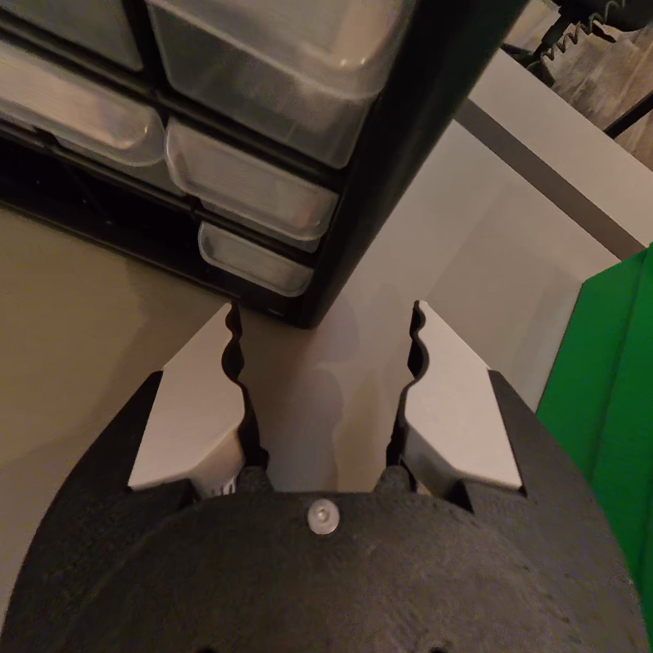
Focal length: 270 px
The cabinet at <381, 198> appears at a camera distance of 8 cm.
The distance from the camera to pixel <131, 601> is 4 cm.
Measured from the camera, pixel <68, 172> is 13 cm away.
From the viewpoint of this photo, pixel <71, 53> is 7 cm away.
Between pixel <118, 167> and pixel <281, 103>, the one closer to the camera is pixel <281, 103>.
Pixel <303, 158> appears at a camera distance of 8 cm.
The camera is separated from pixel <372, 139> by 7 cm.
